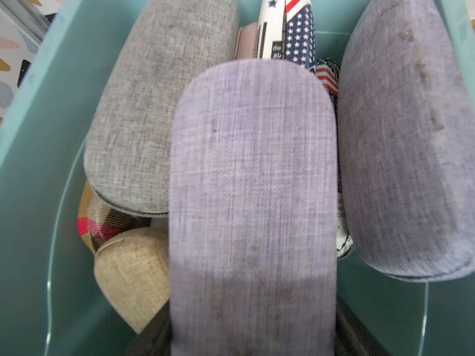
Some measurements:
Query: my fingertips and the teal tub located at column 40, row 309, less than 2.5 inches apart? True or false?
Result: false
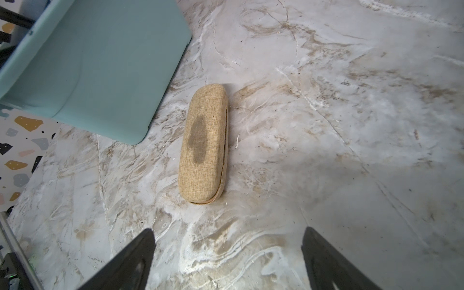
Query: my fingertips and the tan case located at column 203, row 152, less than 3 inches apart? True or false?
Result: false
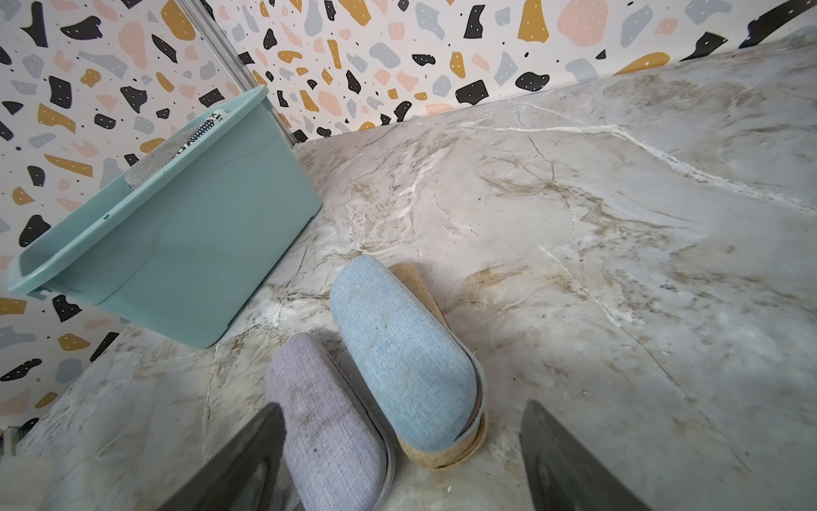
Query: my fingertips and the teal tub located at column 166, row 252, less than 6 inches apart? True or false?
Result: false
